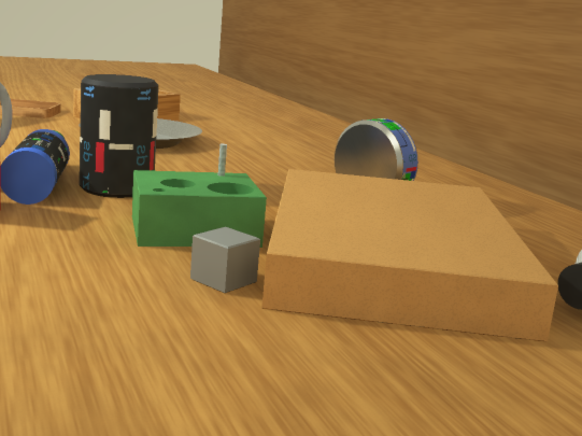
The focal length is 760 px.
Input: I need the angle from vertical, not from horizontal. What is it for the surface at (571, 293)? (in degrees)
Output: roughly 0 deg
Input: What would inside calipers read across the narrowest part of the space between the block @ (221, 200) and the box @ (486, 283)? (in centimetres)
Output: roughly 1.1 centimetres
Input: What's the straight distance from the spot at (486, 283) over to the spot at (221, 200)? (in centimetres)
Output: roughly 21.6 centimetres
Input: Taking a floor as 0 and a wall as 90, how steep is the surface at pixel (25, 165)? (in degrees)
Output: roughly 90 deg
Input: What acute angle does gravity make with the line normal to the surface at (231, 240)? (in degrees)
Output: roughly 2 deg
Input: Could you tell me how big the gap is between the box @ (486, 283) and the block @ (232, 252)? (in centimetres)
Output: roughly 0.8 centimetres
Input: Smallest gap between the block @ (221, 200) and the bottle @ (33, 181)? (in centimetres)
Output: roughly 7.5 centimetres
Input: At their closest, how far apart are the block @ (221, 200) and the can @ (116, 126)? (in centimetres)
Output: roughly 5.8 centimetres
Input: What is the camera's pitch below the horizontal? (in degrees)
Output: roughly 16 deg
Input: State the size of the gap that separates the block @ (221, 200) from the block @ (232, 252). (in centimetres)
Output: roughly 5.1 centimetres
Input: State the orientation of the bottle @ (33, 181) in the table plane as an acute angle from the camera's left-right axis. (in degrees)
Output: roughly 81 deg
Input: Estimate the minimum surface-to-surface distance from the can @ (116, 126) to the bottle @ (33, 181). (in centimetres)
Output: roughly 1.4 centimetres
